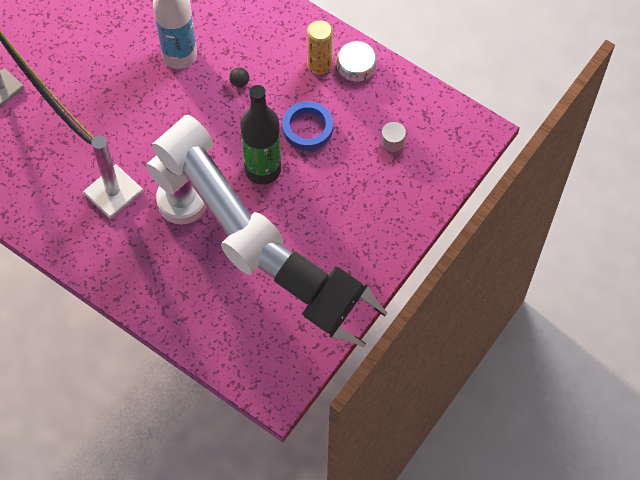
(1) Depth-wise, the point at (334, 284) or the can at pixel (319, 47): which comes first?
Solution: The point at (334, 284).
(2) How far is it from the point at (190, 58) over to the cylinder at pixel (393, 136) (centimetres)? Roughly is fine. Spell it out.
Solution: Forty-seven centimetres.
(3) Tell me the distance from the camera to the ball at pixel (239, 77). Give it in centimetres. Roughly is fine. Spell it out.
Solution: Two hundred eighty-seven centimetres.
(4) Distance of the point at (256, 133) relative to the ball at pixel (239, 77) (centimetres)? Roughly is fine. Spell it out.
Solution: Twenty-eight centimetres.
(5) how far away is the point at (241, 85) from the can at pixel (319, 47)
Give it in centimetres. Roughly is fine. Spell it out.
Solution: Nineteen centimetres.
